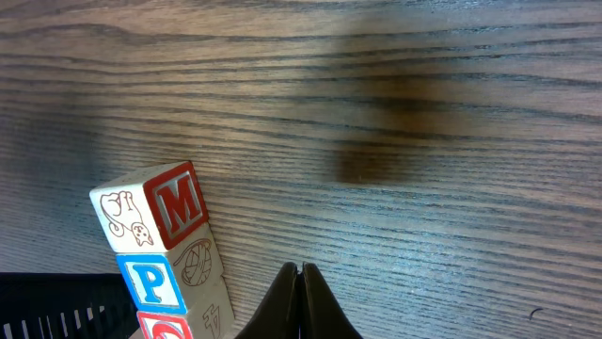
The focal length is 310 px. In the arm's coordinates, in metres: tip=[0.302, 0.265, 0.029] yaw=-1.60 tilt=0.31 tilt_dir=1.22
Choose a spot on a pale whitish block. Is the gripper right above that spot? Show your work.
Pale whitish block: pixel (170, 278)
Where the gripper would land: (324, 223)
Gap right in the picture: about -0.057 m
Gap up in the picture: about -0.021 m
Picture right, in the arm's axes = (cos(yaw), sin(yaw)) = (cos(-1.60), sin(-1.60)) = (-0.029, -1.000)
Picture up, in the arm's axes = (-sin(yaw), cos(yaw)) = (1.000, -0.029)
Move = gap right * picture right + gap up * picture up = -0.057 * (-0.029, -1.000) + (-0.021) * (1.000, -0.029) = (-0.019, 0.058) m
New position = tip + move = (0.302, 0.265) + (-0.019, 0.058) = (0.283, 0.323) m
Distance to move = sqrt((-0.019)^2 + 0.058^2) = 0.061 m
Lined up (within 0.02 m)? 0.061 >= 0.02, so no
